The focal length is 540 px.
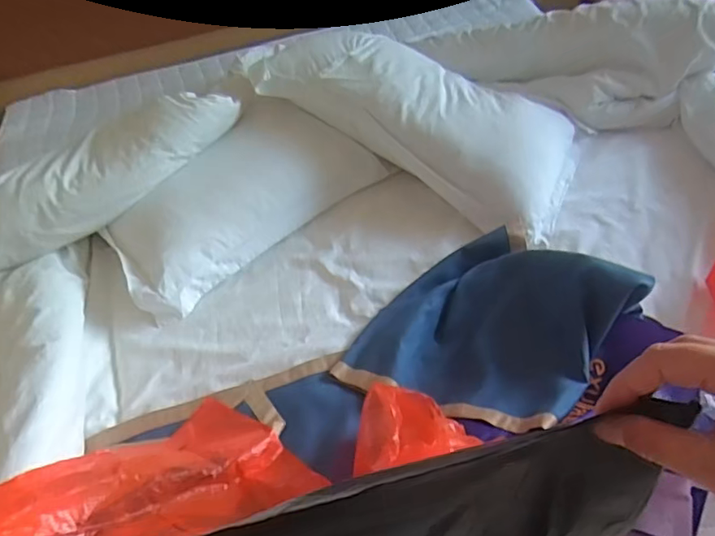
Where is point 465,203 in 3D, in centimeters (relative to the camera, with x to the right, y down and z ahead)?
(22.9, -13.7, 113.5)

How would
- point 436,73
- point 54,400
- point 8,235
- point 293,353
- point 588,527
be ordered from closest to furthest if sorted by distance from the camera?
point 588,527
point 54,400
point 293,353
point 8,235
point 436,73

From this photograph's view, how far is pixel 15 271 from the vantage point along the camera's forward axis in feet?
3.604

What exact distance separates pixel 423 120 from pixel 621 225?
47.4 centimetres

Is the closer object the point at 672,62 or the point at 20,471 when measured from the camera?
the point at 20,471

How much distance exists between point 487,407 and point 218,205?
659 millimetres

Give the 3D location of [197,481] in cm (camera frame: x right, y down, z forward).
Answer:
(-22.0, 29.5, 75.7)

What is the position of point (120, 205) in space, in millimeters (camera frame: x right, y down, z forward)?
(-486, -128, 1134)

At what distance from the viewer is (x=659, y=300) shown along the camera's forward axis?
95.3 cm

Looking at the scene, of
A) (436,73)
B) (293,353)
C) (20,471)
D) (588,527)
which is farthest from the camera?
(436,73)

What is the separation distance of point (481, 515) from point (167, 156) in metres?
1.036

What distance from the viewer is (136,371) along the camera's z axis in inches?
38.11

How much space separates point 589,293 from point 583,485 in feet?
1.998

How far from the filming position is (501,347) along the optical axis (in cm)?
88.6

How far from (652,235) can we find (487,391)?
529 millimetres

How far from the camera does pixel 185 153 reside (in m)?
1.161

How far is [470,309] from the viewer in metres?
0.960

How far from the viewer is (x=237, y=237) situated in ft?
3.642

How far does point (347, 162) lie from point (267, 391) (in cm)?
59.4

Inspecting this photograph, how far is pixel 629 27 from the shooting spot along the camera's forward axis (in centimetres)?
130.1

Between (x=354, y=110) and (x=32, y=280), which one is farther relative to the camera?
(x=354, y=110)

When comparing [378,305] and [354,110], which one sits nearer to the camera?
[378,305]

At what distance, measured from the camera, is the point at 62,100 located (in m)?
1.844
